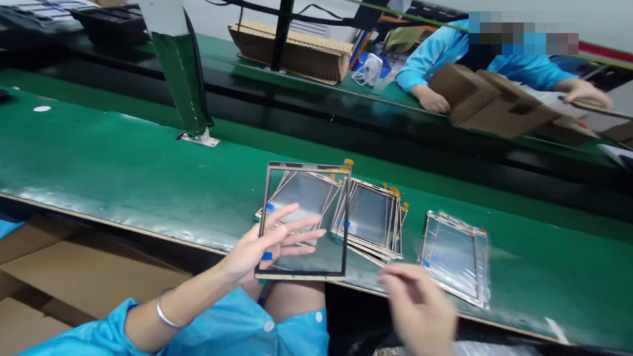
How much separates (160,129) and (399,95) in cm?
112.2

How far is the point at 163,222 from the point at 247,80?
1.079 m

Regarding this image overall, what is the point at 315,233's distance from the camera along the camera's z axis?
0.285 metres

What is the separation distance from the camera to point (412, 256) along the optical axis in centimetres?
47.8

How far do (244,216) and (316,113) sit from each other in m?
0.576

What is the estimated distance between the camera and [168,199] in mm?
366

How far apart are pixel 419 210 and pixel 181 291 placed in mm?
551

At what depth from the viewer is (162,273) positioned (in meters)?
0.638

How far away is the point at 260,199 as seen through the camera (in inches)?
17.42

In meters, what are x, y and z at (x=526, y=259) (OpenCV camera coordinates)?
(0.495, 0.258, 0.602)

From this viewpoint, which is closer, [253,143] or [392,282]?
[392,282]

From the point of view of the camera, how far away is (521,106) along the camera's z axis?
0.938 m

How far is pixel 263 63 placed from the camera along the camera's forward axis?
873 mm

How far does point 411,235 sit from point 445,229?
10.9cm

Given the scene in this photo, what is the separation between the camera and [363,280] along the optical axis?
0.402 meters

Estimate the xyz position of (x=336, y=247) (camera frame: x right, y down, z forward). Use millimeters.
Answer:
(35, 180, 418)

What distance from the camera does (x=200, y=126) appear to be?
0.419 metres

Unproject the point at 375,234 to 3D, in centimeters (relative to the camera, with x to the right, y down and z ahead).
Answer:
(11.7, 15.6, 46.1)

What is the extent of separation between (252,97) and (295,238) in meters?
0.692
